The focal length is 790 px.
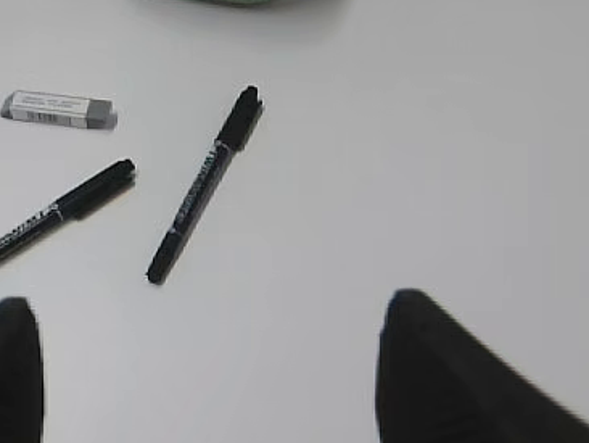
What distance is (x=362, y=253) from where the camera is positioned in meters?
0.405

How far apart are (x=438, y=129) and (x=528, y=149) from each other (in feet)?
0.162

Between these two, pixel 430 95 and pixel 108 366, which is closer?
pixel 108 366

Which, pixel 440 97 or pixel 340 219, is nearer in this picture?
pixel 340 219

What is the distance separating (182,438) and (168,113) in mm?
192

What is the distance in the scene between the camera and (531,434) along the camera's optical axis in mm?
84

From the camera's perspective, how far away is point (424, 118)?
46.3 centimetres

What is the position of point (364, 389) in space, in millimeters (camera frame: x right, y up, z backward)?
(31, -75, -364)

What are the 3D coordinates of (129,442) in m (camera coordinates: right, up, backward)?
(-0.071, -0.095, -0.341)

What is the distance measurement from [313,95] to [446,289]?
143 mm

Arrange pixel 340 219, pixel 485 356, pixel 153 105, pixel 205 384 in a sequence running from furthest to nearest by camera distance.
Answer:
pixel 153 105 > pixel 340 219 > pixel 205 384 > pixel 485 356

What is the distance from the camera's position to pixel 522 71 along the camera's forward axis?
0.490 meters

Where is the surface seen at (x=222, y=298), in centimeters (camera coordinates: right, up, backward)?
(-3.5, -3.8, -38.5)

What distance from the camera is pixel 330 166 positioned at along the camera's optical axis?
0.438 meters

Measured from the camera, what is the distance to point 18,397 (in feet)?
0.341

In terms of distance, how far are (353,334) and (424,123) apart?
0.472 feet

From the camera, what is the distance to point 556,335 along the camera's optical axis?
387 mm

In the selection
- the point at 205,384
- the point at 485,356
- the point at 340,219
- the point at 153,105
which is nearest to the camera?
the point at 485,356

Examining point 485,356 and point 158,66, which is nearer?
point 485,356

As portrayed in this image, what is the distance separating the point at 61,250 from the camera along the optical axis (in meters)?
0.393

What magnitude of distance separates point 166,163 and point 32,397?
0.326m

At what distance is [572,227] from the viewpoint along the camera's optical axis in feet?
1.393

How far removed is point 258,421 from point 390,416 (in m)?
0.243
